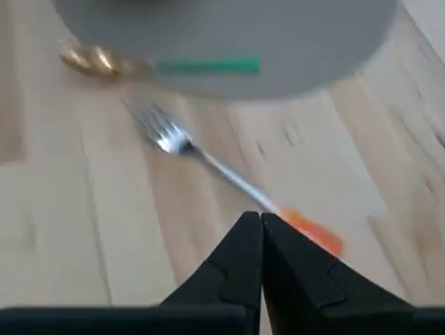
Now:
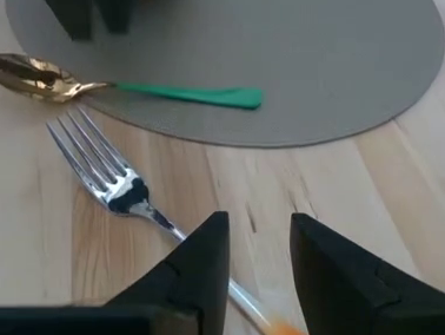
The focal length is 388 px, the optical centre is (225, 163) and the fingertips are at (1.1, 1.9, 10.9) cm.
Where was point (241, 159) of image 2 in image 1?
[250, 110]
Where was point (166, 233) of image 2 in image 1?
[206, 163]
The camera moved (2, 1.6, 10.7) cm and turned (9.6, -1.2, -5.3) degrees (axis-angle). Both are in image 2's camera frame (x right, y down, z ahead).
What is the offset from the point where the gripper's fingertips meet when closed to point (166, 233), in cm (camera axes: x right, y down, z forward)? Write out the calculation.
Same point in image 1: (206, 163)
Lens distortion: small
Without the rotation = (206, 163) rotated by (-9.6, 1.2, 5.3) degrees = (211, 227)
Parallax in x = 211 - 166 = 45 px
Pixels from centre = 211 - 225 = -14 px
Depth = (focal length · move right - pixels from centre · move ahead) / parallax = (388 · 2 - (-14) · 10.7) / 45 = (776 - (-149.8)) / 45 = 925.8 / 45 = 20.6 cm
Right of the camera = (x - centre x) · depth / focal length = (166 - 225) · 20.6 / 388 = -3.1 cm
Down from the camera = (y - centre y) · depth / focal length = (233 - 163) · 20.6 / 388 = 3.7 cm
Offset = (right, down, depth) - fingertips = (-3.1, 3.7, 20.6) - (1.1, 1.9, 10.9) = (-4.2, 1.8, 9.7) cm
Between the fingers? no
